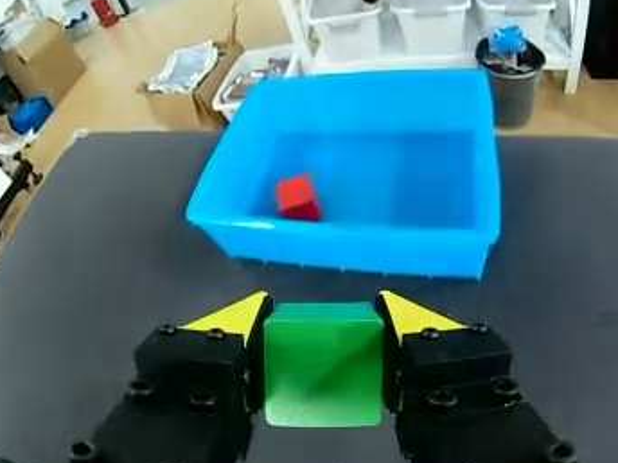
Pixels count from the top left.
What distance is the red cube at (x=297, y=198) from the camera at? Approximately 31.3 cm
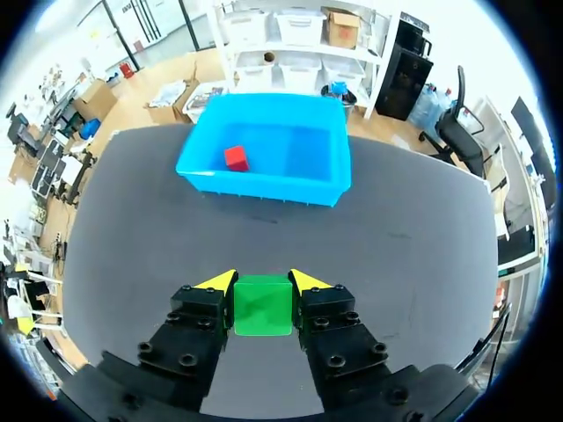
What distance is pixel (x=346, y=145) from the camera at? Approximately 21.5 cm
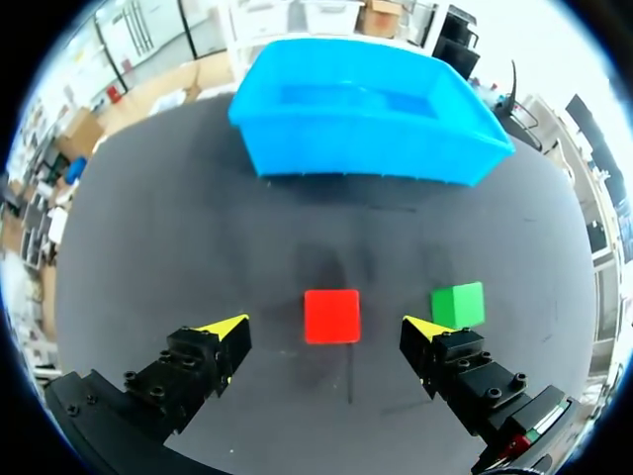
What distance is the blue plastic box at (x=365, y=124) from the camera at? Approximately 11.6 cm
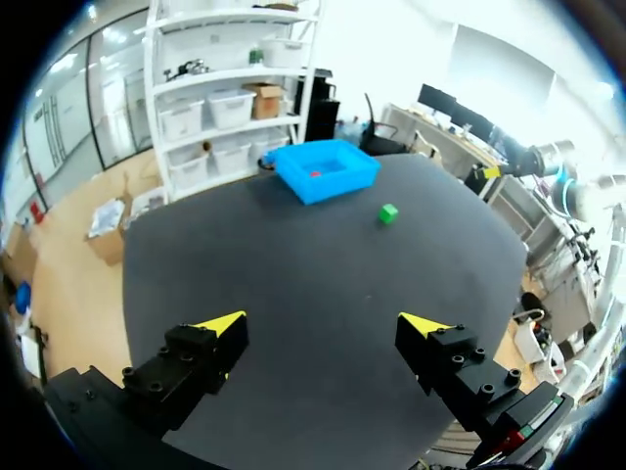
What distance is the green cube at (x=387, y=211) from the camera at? Approximately 44.5 cm
